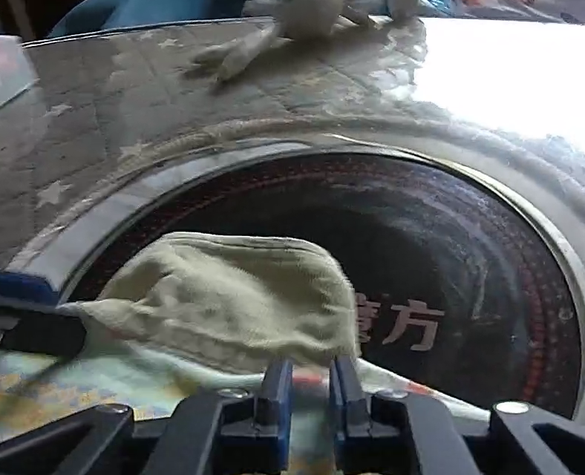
From the camera, how far is the spot at (116,334)?
A: 0.19 metres
B: 0.38 metres
Answer: A: 0.19 metres
The spot at (504,11) nearer to the lens than the spot at (84,228)?
A: No
B: Yes
Answer: A: No
What's the depth to the spot at (188,198)?
A: 0.15 metres
B: 0.57 metres
C: 0.29 metres
D: 1.13 metres
Answer: C: 0.29 metres
How far into the scene is the spot at (557,303), counting from the camera?
A: 0.20 metres
B: 0.32 metres
Answer: A: 0.20 metres
Guess how far the spot at (566,365) is from the lens.
A: 0.30 metres
B: 0.18 metres
C: 0.11 metres
Answer: B: 0.18 metres
Range to the spot at (77,464)?
A: 0.04 metres
B: 0.17 metres
C: 0.11 metres
D: 0.07 metres
Answer: D: 0.07 metres
Q: distance between the spot at (188,198) and the spot at (504,11)?
A: 0.67 metres
B: 1.22 metres
C: 0.36 metres
Answer: B: 1.22 metres
